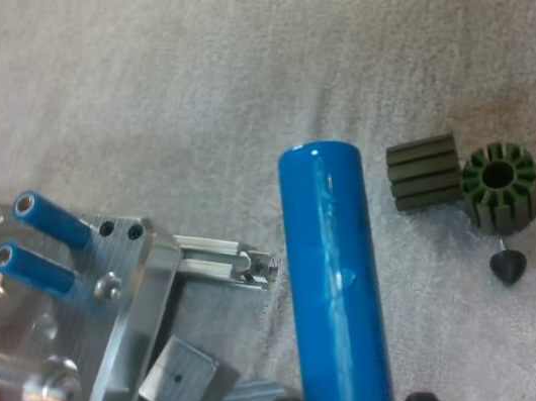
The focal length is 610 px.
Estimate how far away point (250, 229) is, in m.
0.423
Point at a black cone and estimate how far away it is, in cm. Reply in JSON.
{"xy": [509, 265], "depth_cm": 34.0}
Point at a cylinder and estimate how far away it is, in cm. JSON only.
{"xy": [337, 314], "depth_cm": 10.1}
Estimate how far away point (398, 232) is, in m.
0.386
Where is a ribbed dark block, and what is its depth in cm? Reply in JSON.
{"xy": [423, 172], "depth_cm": 35.9}
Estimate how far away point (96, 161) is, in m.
0.492
